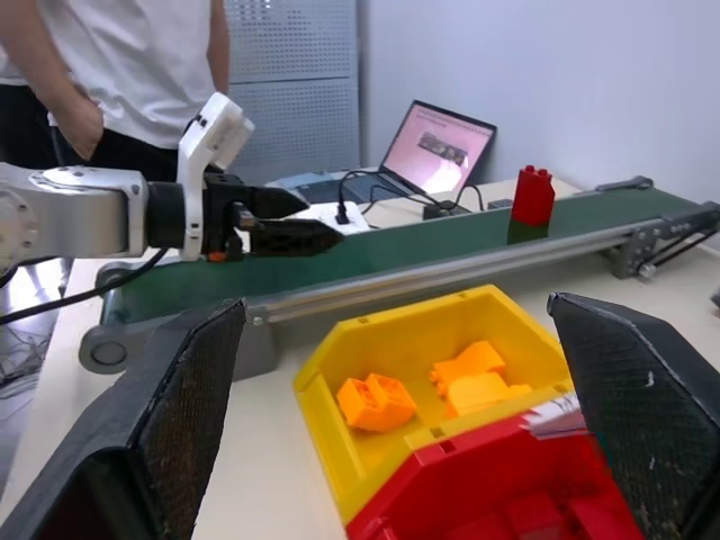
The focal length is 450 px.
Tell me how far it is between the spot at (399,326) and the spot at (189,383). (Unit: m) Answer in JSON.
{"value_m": 0.274}
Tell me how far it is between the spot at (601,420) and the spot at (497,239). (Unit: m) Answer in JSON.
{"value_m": 0.392}
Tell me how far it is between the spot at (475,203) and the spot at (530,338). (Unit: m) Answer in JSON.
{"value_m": 0.437}
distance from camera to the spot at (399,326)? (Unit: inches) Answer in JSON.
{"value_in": 13.3}
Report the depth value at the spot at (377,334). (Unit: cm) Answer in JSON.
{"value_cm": 33.1}
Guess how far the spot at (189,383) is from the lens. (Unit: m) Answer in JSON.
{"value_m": 0.071}
